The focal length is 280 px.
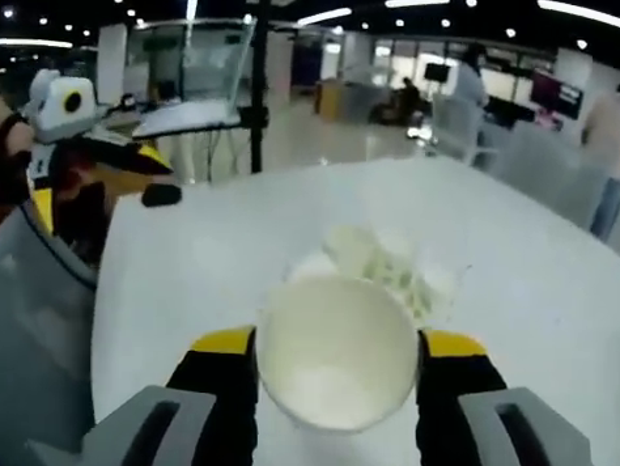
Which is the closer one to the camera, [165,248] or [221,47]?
[165,248]

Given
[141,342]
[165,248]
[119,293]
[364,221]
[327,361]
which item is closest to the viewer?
[327,361]

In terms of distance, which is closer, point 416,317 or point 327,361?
point 327,361

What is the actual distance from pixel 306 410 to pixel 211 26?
6.62 m

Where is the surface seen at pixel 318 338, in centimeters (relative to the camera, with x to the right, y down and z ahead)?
(0.3, 4.3, 10.8)

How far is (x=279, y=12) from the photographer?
4536 millimetres

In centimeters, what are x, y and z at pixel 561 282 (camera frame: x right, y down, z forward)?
(51.1, 11.8, 39.0)

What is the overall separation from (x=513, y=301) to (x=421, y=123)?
561.2 centimetres

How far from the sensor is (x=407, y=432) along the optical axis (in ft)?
0.69

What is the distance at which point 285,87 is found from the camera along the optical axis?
17.892 feet

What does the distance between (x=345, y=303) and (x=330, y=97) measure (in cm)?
533.0

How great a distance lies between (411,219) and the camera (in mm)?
568

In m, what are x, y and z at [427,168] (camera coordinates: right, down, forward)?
(0.403, -0.220, 0.880)

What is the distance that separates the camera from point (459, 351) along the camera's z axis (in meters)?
0.08

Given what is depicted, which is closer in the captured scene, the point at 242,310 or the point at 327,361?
the point at 327,361

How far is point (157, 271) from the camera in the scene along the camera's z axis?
1.239ft

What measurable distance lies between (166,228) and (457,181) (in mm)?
832

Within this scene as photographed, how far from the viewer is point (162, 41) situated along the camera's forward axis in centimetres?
428.3

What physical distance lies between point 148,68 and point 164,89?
0.65 metres

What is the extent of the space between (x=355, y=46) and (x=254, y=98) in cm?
569.1

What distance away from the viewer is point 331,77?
529.5cm

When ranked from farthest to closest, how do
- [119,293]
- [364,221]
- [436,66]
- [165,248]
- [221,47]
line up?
[221,47]
[436,66]
[364,221]
[165,248]
[119,293]

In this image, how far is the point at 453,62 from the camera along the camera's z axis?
441.1 centimetres
